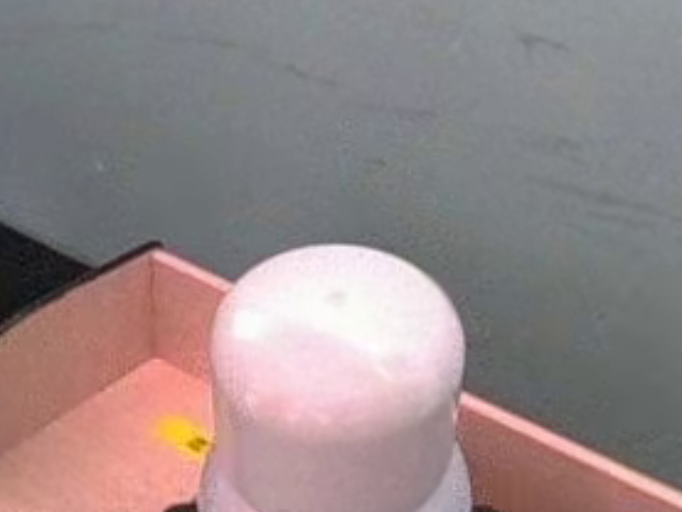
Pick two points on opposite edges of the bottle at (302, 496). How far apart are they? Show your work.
Physical span ≈ 3.8 cm
Edges: (200, 496), (469, 496)
Span in pixels = 469 - 200 = 269 px
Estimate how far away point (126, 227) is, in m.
0.618
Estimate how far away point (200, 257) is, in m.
0.583
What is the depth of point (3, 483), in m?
0.361
